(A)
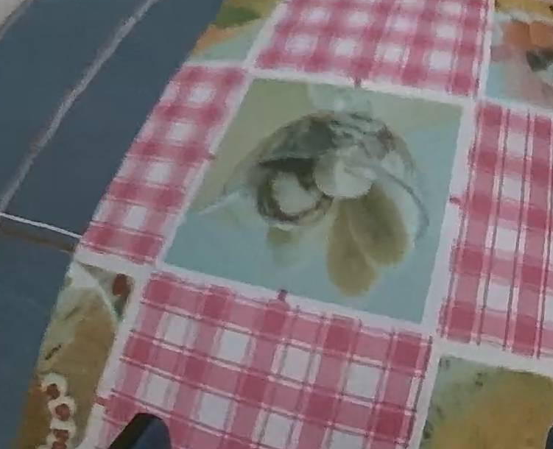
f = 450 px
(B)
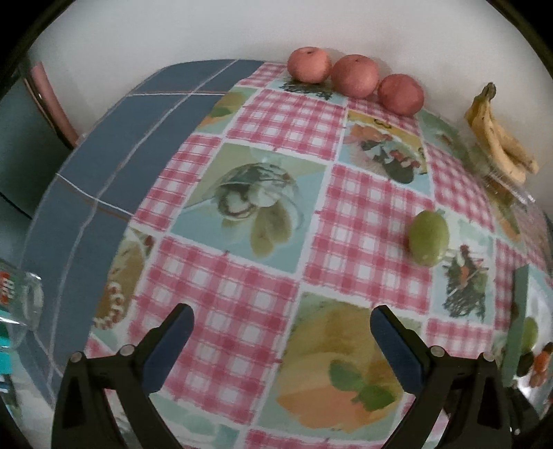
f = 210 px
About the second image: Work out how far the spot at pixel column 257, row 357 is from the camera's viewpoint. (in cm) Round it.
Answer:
Around 14 cm
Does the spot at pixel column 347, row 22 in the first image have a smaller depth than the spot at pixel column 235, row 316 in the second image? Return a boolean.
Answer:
False
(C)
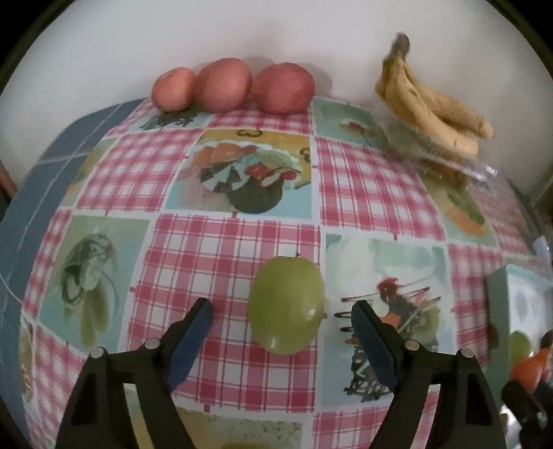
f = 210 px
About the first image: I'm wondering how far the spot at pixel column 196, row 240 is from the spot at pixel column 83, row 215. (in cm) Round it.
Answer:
Around 7 cm
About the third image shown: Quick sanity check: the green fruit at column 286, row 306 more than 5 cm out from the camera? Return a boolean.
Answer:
True
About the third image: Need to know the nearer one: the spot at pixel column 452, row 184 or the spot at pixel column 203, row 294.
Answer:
The spot at pixel column 203, row 294
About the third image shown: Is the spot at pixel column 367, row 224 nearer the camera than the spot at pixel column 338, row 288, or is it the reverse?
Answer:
The spot at pixel column 338, row 288
